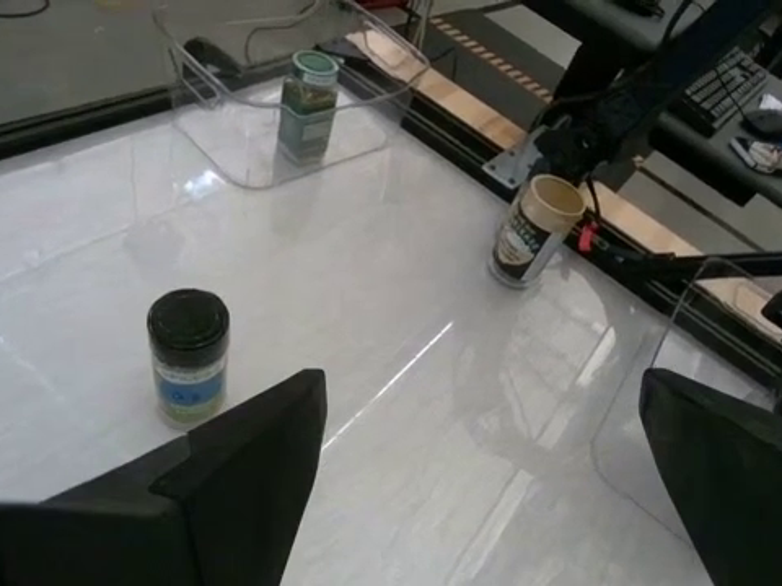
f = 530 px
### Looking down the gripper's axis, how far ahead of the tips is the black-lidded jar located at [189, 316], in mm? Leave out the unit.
186

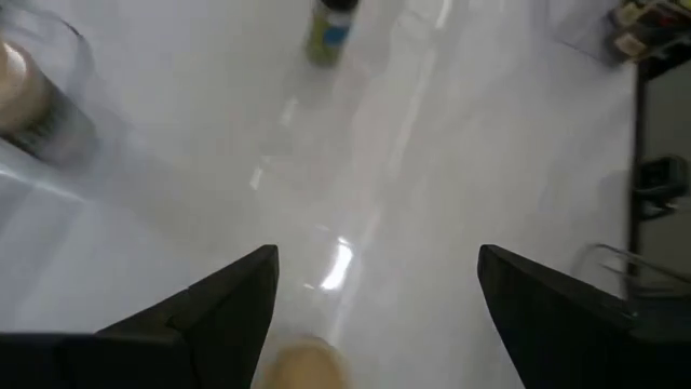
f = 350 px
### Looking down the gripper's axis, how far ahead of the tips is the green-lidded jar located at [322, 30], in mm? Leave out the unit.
280

